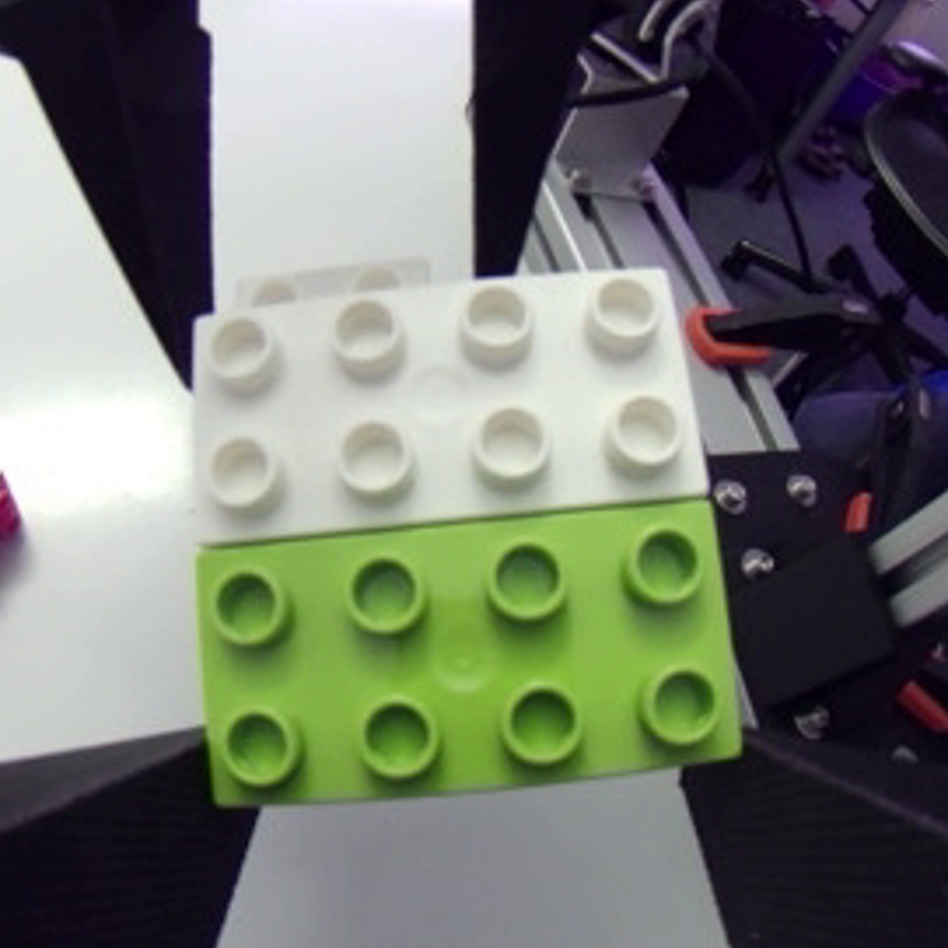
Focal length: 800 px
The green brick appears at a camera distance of 10 centimetres.
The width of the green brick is 3 centimetres.
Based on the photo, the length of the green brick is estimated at 7 centimetres.
